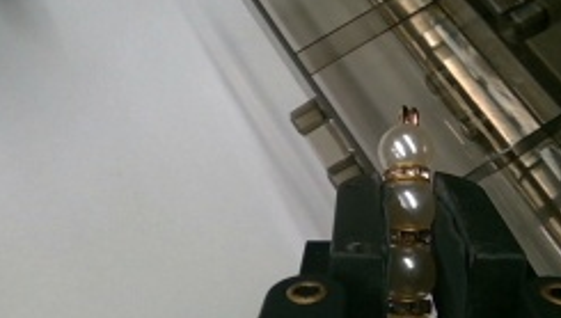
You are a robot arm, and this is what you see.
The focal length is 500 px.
Is the pearl hairpin @ (408, 245) in front of the point at (552, 200), as seen from the camera? (Y/N)
Y
Distance of the point at (351, 97) from the lens?
Approximately 0.230 metres
Work out how far the point at (351, 97) is from the pearl hairpin @ (408, 245).
Approximately 0.153 metres
From this vantage point, how far off is the point at (28, 239)?
Approximately 0.234 metres
Give me the range from the camera to the point at (303, 49).
Approximately 0.245 metres
In three-dimensional space, how far apart are the point at (303, 49) and the point at (120, 42)?
Approximately 0.094 metres
